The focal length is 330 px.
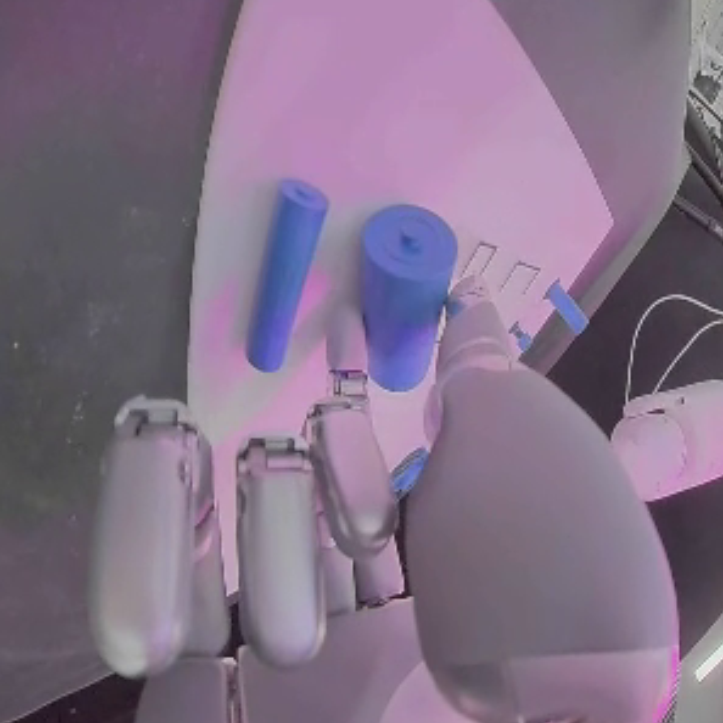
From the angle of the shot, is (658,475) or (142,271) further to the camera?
(658,475)

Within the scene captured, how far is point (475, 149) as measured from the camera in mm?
121

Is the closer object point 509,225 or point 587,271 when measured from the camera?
point 509,225

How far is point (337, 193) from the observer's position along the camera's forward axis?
0.101m

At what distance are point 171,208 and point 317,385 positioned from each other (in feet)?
0.323

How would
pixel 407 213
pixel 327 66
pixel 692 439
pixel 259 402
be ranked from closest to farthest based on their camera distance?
pixel 327 66
pixel 407 213
pixel 259 402
pixel 692 439

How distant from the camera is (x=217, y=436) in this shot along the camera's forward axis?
13.8cm

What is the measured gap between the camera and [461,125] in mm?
109

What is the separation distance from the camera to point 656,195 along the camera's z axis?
0.351m

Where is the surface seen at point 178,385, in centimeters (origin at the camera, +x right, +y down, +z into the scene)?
(-6.7, 0.6, 11.3)

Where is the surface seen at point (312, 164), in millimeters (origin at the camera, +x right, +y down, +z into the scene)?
(-15, -45, 90)

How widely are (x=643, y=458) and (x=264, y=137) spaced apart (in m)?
0.450

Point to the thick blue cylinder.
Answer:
[410, 298]

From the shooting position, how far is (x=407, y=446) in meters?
0.327

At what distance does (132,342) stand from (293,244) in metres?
0.057

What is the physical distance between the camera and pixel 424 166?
11.3 cm

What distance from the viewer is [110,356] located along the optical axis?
0.088 metres

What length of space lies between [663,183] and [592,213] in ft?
0.958
